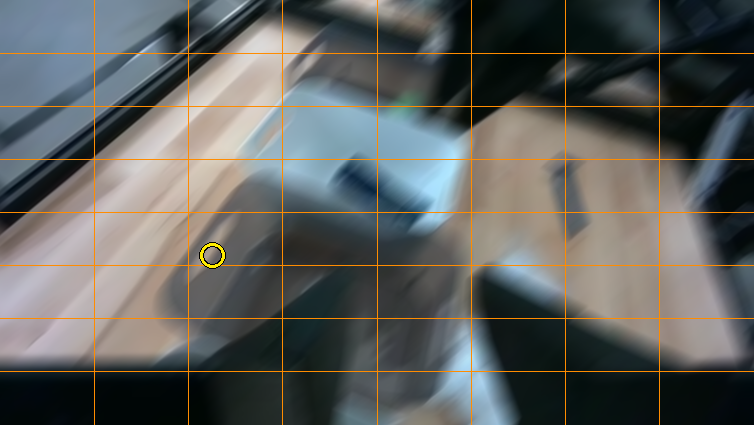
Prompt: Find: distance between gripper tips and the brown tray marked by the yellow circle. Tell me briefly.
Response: Estimated at 23.9 cm.

